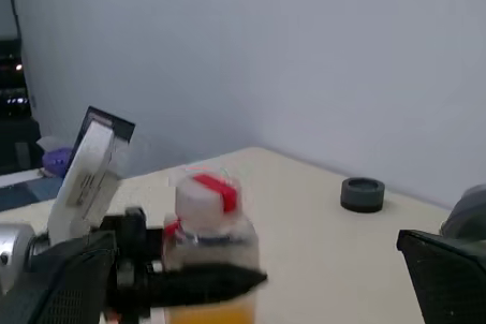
Teleop here, how wide is the cap located at x=206, y=199 so I can set the jaws? I need it in centimeters. Round it. Tell me briefly. Just about 4 cm.
Need depth of the cap located at x=206, y=199 from the camera. I need it in centimeters. Round it. Tell me briefly. Roughly 22 cm from the viewpoint.
